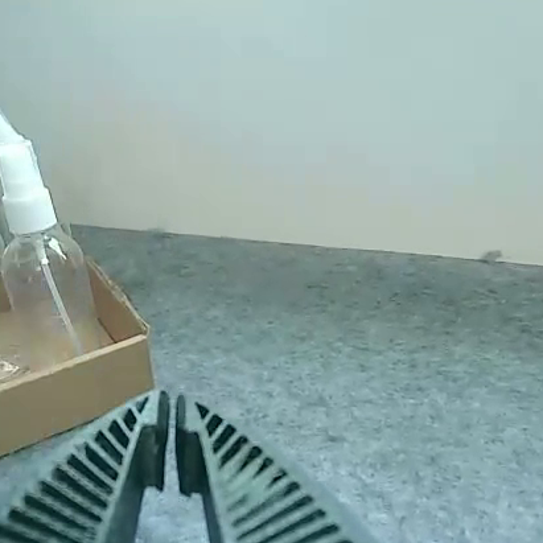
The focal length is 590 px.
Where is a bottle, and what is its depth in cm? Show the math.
Position in the image: (45, 271)
Edges: (1, 262), (72, 240)
Size in the image = √((72 − 1)² + (262 − 240)²) = 74 px
Real size ≈ 3.7 cm
Depth = focal length × real size / size in the image = 590 × 3.7 / 74 = 29.5 cm
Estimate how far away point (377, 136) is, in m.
0.42
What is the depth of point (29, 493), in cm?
9.1
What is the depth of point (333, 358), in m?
0.35
